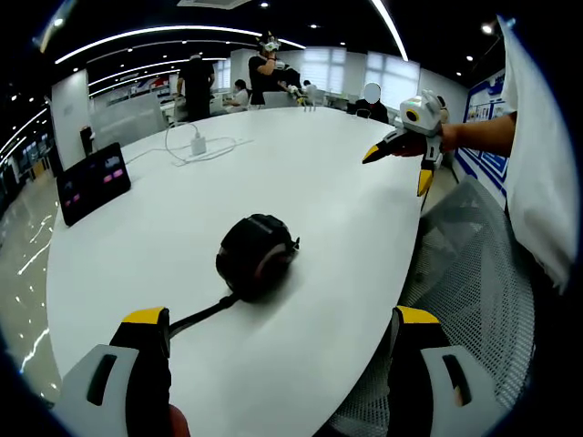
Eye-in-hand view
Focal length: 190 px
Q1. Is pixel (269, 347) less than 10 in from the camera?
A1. yes

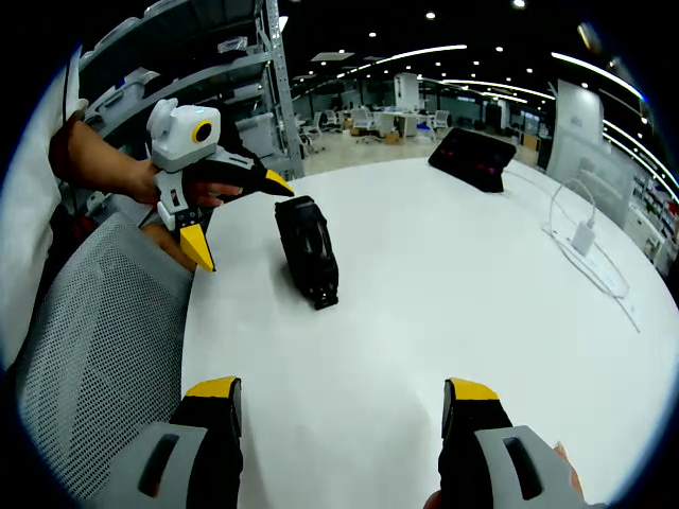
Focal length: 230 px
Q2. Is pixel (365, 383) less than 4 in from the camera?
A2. no

